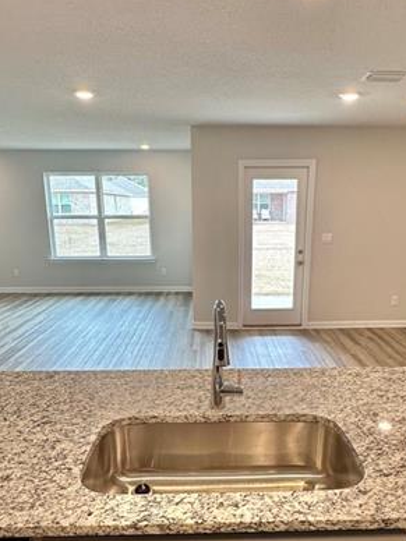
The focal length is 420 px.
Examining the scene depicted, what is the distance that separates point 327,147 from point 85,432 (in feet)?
15.5

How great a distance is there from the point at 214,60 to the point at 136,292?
17.8 ft

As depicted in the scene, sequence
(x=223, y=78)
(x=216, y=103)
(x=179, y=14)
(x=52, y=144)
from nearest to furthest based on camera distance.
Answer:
1. (x=179, y=14)
2. (x=223, y=78)
3. (x=216, y=103)
4. (x=52, y=144)

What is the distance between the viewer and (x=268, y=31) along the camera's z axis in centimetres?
240

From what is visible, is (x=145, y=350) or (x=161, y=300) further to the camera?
(x=161, y=300)

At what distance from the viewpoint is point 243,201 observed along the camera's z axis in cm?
520

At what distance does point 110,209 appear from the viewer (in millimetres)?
7829

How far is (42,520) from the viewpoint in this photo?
86 centimetres

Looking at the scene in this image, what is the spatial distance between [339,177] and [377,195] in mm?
529

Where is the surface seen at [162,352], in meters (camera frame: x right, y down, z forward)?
(-0.44, 0.95, 4.63)

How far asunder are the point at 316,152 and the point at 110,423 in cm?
458

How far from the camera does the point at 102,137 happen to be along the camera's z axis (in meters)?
6.19

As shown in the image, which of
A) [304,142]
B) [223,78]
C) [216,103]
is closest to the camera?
[223,78]

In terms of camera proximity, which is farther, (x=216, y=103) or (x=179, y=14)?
(x=216, y=103)

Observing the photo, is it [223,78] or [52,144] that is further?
[52,144]

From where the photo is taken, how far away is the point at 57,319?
6.09m

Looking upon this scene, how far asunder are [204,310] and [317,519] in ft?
14.7

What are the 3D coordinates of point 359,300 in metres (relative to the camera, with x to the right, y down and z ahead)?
(2.06, 0.43, 5.38)

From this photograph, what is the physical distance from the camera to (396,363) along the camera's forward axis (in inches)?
162

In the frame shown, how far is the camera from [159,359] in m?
4.41

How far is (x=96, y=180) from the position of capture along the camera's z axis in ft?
25.4

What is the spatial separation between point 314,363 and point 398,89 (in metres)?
2.54

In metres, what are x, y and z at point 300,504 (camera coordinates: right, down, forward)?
(0.23, 0.54, 0.89)
